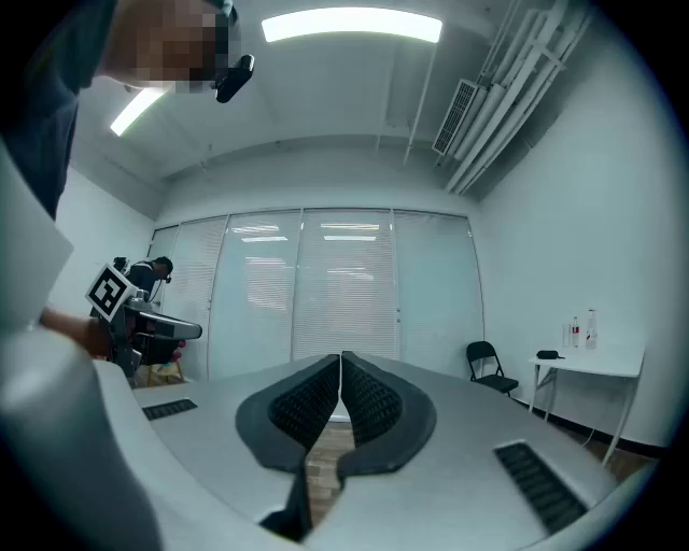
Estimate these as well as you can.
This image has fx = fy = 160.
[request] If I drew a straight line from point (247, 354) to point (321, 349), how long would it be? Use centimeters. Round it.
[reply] ~85 centimeters
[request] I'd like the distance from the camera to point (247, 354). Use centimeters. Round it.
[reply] ~154 centimeters
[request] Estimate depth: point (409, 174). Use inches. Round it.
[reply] ~80 inches
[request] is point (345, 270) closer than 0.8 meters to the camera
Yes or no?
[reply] No
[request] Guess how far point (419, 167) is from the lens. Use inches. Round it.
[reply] ~81 inches
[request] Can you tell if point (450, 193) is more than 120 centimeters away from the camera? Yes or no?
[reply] Yes
